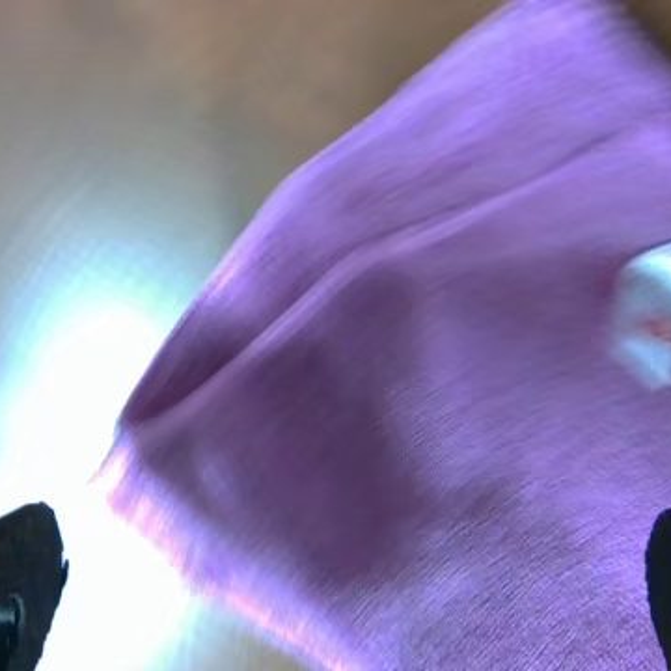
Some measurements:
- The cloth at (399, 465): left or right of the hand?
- Right.
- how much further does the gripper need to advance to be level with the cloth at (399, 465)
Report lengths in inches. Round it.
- 2 inches.
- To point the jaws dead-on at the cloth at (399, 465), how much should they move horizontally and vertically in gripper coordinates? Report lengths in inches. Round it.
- 1 inch to the right; 1 inch down.
